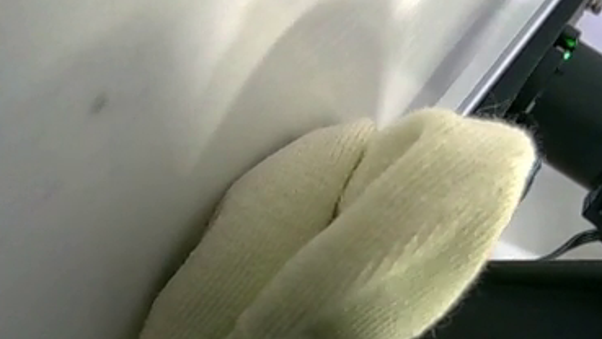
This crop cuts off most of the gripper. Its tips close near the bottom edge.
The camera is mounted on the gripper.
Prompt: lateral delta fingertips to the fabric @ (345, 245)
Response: 0.010 metres to the right, approximately.

